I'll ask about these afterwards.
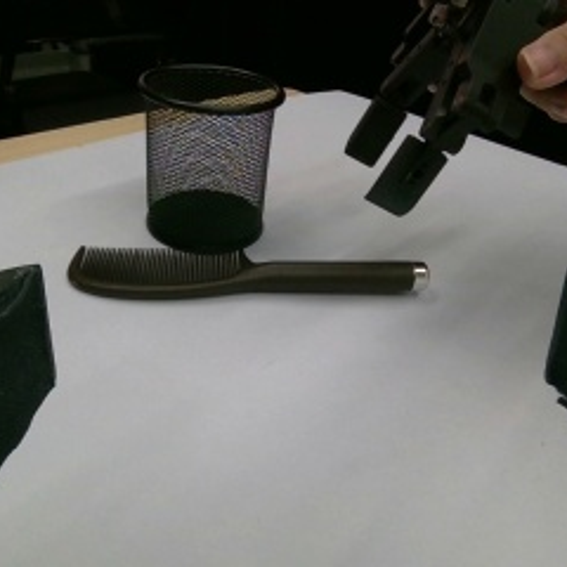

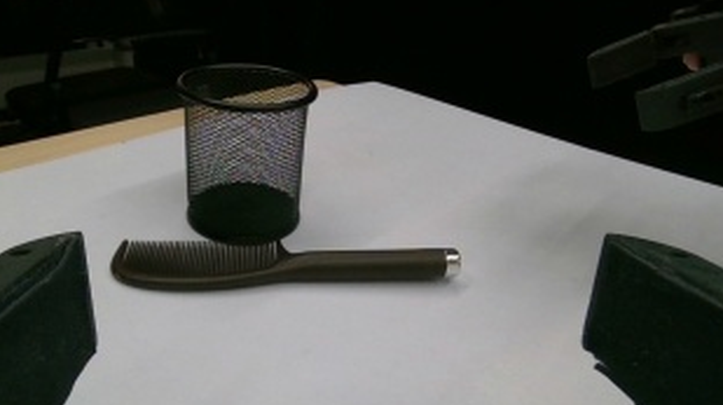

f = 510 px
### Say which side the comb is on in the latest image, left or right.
left

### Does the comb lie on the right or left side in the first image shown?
left

